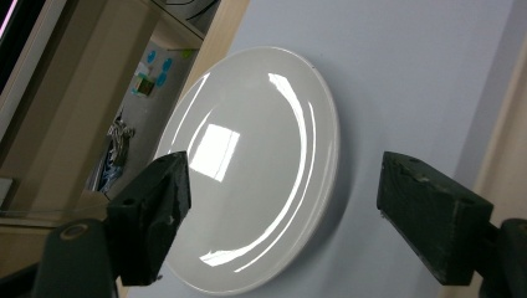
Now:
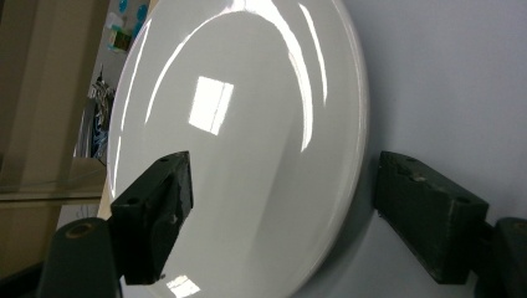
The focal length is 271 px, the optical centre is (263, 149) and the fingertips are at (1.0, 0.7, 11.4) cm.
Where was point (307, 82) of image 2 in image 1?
[304, 132]
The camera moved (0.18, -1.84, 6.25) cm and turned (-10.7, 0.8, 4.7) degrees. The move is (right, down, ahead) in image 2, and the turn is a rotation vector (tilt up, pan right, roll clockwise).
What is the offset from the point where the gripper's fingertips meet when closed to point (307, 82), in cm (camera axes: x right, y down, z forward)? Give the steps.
Match in image 1: (304, 132)
Lens distortion: small
With the camera's turn undone = (304, 132) rotated by (10.7, -0.8, -4.7) degrees = (298, 77)
Parallax in x = 298 - 307 = -9 px, too small to triangulate
Depth ≈ 13.3 cm
Right of the camera = (x - centre x) × depth / focal length = (307 - 263) × 13.3 / 271 = 2.2 cm
Down from the camera = (y - centre y) × depth / focal length = (82 - 149) × 13.3 / 271 = -3.3 cm
Offset = (right, down, depth) - fingertips = (2.2, -3.3, 13.3) - (1.0, 0.7, 11.4) = (1.2, -4.0, 1.9) cm
Between the fingers? no
